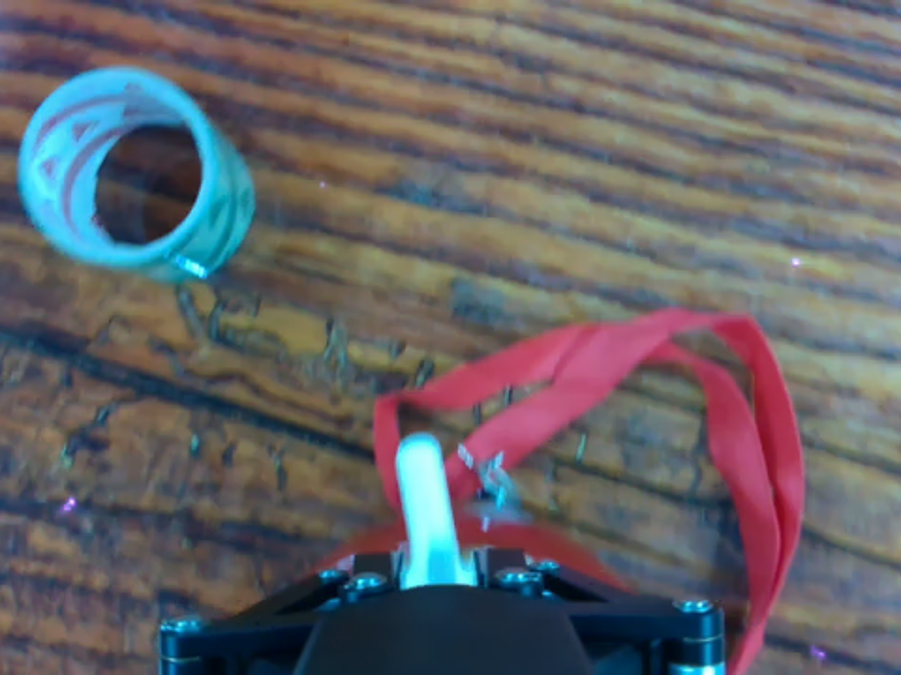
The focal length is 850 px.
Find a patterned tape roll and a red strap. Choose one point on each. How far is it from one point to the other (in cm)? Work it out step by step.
Patterned tape roll: pixel (111, 102), depth ≈ 39.6 cm
Red strap: pixel (579, 357), depth ≈ 40.9 cm
Difference across the image ≈ 25.0 cm
Depth difference = 40.9 - 39.6 = 1.3 cm
Total distance = sqrt(difference across the image^2 + depth difference^2) = sqrt(25.0^2 + 1.3^2) = 25.0 cm
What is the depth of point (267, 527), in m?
0.423
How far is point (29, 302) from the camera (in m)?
0.433
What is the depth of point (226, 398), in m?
0.427
